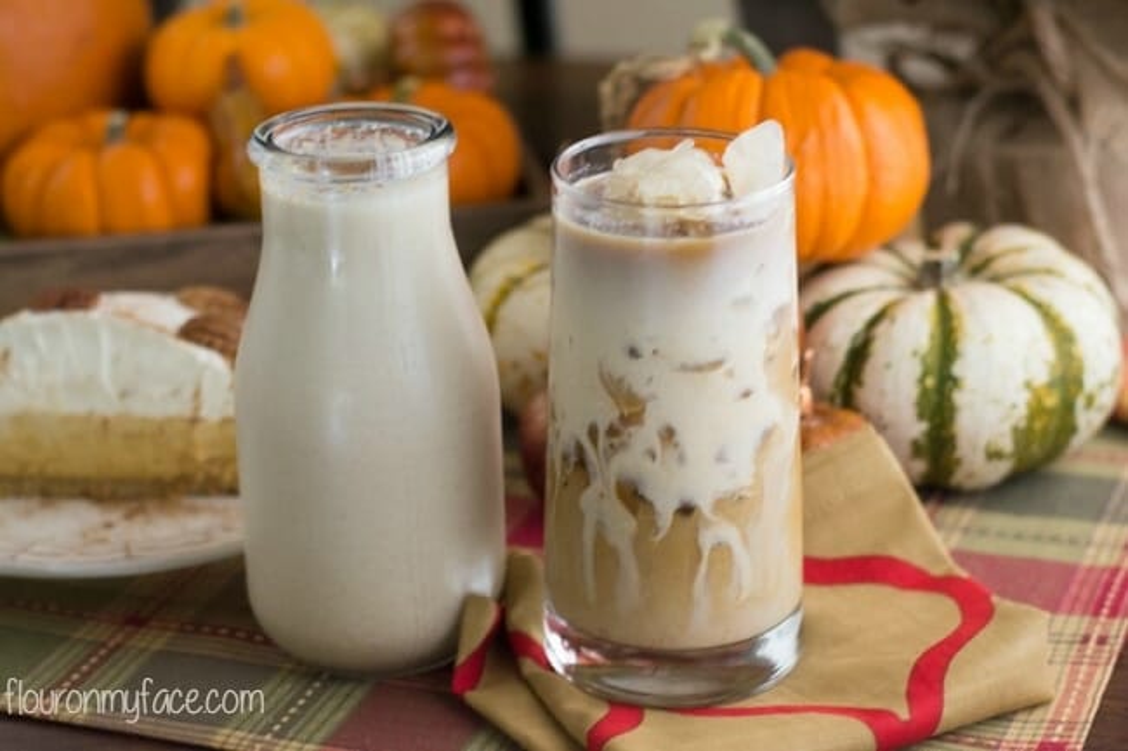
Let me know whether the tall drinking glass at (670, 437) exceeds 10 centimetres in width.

no

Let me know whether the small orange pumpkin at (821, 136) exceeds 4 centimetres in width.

yes

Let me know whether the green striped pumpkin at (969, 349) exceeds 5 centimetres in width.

yes

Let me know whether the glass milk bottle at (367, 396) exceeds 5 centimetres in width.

yes

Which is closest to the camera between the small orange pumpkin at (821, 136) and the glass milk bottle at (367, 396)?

the glass milk bottle

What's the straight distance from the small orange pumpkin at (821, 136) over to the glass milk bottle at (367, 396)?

25.0 centimetres

